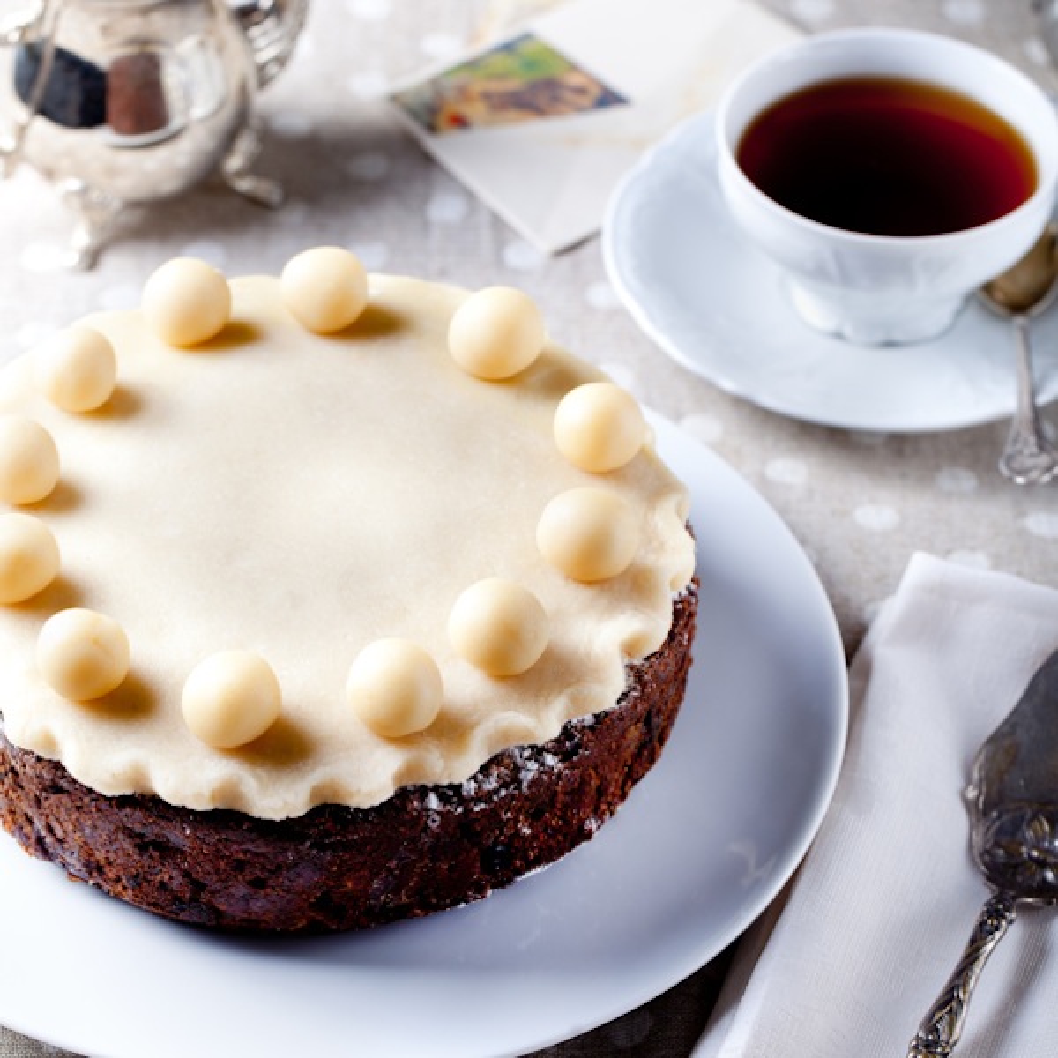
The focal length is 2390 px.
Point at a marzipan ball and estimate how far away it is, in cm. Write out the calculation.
Pixel: (231, 699)
Edges: (191, 729), (270, 669)
Size in the image = √((270 − 191)² + (729 − 669)²) = 99 px
True size ≈ 2.7 cm
Depth = focal length × true size ÷ size in the image = 2390 × 2.7 ÷ 99 = 65.2 cm
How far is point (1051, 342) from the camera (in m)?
0.860
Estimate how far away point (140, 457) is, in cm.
71.8
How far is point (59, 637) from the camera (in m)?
0.654
